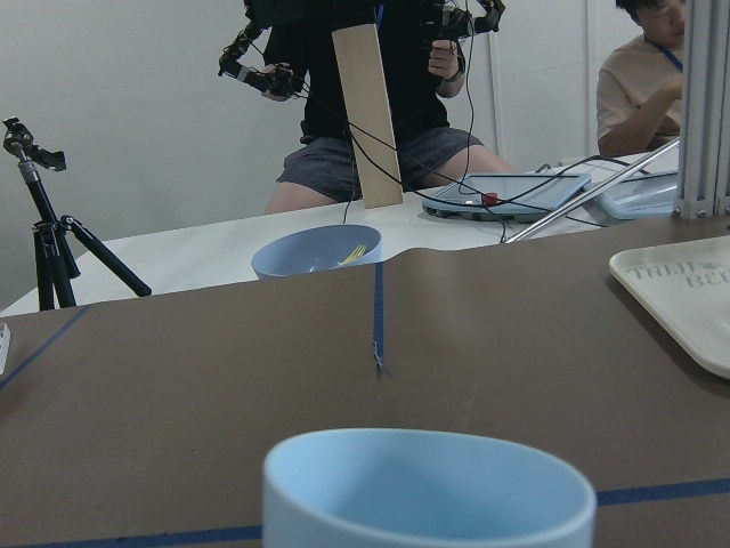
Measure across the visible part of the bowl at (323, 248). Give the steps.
True span ~ 19.6 cm
Edges: (251, 260), (381, 238)
Span in pixels = sqrt((381 - 251)**2 + (260 - 238)**2) = 132 px
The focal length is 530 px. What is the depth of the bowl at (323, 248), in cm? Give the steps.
Depth = focal length * true span / span in pixels = 530 * 19.6 / 132 = 78.7 cm
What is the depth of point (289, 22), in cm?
110.9
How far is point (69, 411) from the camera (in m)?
0.484
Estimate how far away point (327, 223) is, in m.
1.216
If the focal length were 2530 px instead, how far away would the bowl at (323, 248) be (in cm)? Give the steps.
Depth = focal length * true span / span in pixels = 2530 * 19.6 / 132 = 375.7 cm
